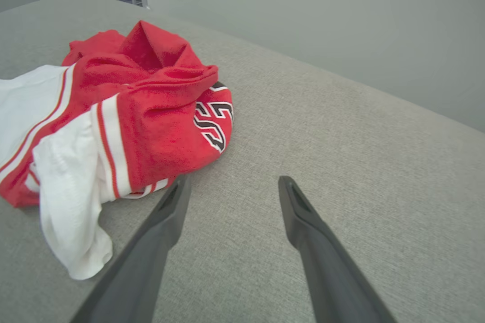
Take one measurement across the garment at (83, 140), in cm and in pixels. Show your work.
Real size ≈ 19.9 cm
Edges: (11, 203), (191, 48)
Apparent size = sqrt((191 - 11)^2 + (203 - 48)^2) = 238 px
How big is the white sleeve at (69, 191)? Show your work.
Real size ≈ 10.5 cm
Edges: (60, 129), (83, 279)
Apparent size = sqrt((83 - 60)^2 + (279 - 129)^2) = 152 px
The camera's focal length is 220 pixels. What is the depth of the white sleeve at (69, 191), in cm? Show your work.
Depth = focal length * real size / apparent size = 220 * 10.5 / 152 = 15.2 cm
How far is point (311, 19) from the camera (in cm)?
50.3
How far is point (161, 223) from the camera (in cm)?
7.9
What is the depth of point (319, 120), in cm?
26.8
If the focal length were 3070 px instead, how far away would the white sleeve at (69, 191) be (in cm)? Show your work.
Depth = focal length * real size / apparent size = 3070 * 10.5 / 152 = 212.1 cm
